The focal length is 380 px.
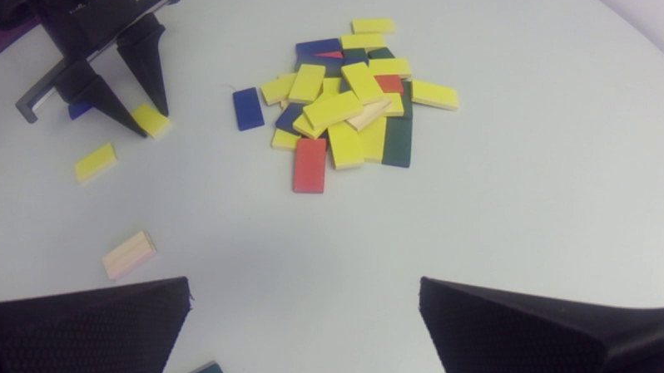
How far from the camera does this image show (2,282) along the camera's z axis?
0.769 ft

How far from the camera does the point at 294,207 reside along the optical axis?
0.268 metres

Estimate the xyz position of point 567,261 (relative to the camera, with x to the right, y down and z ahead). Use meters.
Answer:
(0.176, 0.055, 0.240)

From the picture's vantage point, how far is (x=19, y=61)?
0.399 meters

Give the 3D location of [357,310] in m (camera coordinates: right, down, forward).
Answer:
(0.016, 0.078, 0.230)

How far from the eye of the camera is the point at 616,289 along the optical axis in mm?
225

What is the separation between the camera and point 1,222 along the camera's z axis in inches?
10.43

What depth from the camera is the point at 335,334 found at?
223 mm

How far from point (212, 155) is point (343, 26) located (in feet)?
0.644

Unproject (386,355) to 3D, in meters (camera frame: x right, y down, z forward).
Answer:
(0.034, 0.103, 0.215)

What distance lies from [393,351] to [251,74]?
0.870ft

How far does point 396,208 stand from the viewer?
0.872ft

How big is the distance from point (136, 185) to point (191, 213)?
0.060 m

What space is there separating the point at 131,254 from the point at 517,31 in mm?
440

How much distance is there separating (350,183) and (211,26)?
25.3 centimetres

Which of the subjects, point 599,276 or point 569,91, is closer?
point 599,276

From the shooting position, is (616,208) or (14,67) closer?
(616,208)

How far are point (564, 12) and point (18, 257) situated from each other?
0.681 meters

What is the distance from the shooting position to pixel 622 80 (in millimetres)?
340

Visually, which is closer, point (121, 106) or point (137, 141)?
point (121, 106)

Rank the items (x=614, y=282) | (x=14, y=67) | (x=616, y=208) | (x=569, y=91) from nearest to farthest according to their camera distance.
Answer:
(x=614, y=282)
(x=616, y=208)
(x=569, y=91)
(x=14, y=67)

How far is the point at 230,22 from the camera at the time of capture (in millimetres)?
386

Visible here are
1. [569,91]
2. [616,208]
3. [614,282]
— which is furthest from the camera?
[569,91]
